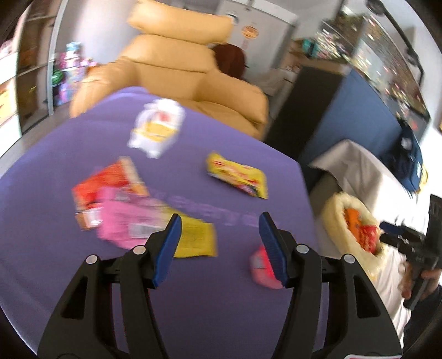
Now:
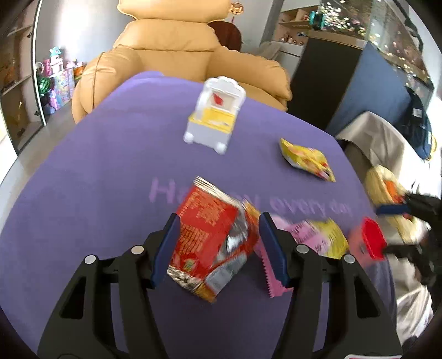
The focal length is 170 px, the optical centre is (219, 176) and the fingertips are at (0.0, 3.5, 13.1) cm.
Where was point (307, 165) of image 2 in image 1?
[225, 176]
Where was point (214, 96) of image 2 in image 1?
[160, 114]
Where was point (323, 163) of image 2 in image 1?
[254, 180]
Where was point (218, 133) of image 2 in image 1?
[151, 142]
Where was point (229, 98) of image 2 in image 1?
[172, 116]
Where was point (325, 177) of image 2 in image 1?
[249, 191]
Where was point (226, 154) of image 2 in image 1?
[158, 159]
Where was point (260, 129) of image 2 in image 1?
[202, 145]
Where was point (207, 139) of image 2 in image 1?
[143, 146]
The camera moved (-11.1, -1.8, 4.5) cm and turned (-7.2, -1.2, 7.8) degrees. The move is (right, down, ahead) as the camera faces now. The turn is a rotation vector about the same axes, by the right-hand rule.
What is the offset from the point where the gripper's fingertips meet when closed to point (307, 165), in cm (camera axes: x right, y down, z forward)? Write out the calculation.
Same point in image 1: (225, 176)
Lens distortion: too large to triangulate
Depth ≈ 22.0 cm
Right of the camera ≈ 12.6 cm
Down from the camera ≈ -1.6 cm
Offset = (right, down, depth) - fingertips = (12.6, -1.6, 22.0) - (0.0, 3.5, 13.1) = (12.6, -5.1, 8.9) cm
Would closing now pinch that exact spot? no
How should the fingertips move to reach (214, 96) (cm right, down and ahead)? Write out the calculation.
Same point in image 1: (160, 114)
Lens distortion: too large to triangulate
Depth ≈ 22.2 cm
Right of the camera ≈ -0.7 cm
Down from the camera ≈ -11.4 cm
Offset = (right, down, depth) - fingertips = (-0.7, -11.4, 22.2) - (0.0, 3.5, 13.1) = (-0.7, -14.9, 9.1) cm
Would closing now pinch that exact spot? no
